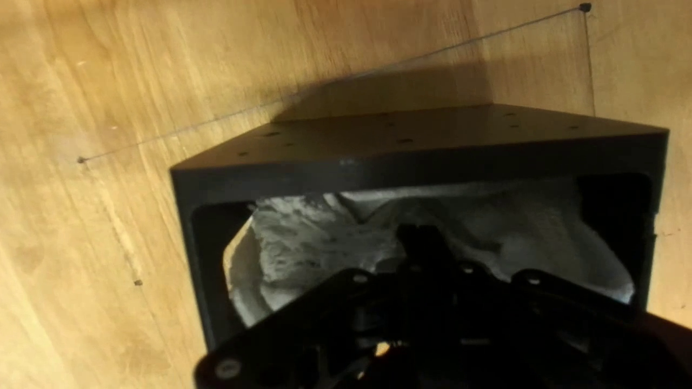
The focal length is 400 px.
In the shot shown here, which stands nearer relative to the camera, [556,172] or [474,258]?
[556,172]

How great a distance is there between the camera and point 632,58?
22.1cm

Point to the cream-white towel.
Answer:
[303,242]

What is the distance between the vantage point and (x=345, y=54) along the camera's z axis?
0.225 meters

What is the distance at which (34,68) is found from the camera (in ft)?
0.762

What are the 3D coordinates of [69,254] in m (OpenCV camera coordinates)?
(-0.185, 0.039, 0.264)

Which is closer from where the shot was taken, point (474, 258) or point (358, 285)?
point (358, 285)

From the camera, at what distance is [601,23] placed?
217mm

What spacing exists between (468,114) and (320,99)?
0.282 ft

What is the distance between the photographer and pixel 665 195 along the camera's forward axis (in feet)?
0.791

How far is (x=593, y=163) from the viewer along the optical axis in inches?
4.48

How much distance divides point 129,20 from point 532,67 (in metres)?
0.229

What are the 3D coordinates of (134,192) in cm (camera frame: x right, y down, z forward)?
(-13.5, -0.3, 25.1)

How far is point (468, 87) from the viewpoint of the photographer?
22.8cm

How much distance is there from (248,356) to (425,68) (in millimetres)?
187

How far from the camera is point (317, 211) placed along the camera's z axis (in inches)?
6.61

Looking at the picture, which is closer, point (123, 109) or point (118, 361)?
point (123, 109)

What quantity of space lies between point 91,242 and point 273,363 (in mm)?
232
